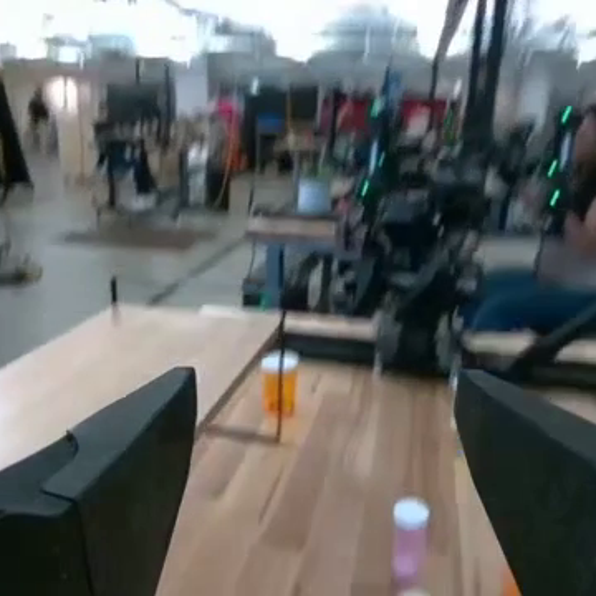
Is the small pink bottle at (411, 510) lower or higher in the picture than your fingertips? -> The small pink bottle at (411, 510) is lower in the picture.
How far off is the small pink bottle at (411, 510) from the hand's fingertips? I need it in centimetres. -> The small pink bottle at (411, 510) is 34.8 cm away.
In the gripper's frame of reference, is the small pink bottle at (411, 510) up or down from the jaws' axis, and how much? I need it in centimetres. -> The gripper's vertical error to the small pink bottle at (411, 510), expressed in its own frame, is 23.9 cm down.
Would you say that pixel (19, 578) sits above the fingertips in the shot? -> No.
